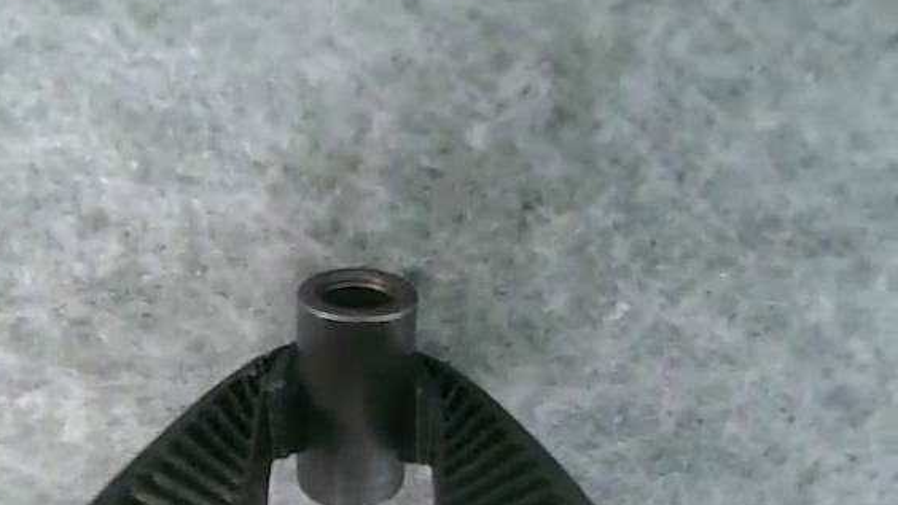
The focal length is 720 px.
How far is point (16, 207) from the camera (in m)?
0.120
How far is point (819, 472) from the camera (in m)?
0.135
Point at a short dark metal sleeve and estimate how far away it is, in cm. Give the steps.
Position in the image: (354, 311)
Opposite edges: (304, 389), (413, 389)
Apparent size = 413 − 304 = 109 px
Real size ≈ 1.7 cm
Depth = focal length × real size ÷ apparent size = 720 × 1.7 ÷ 109 = 11.2 cm
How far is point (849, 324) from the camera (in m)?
0.126
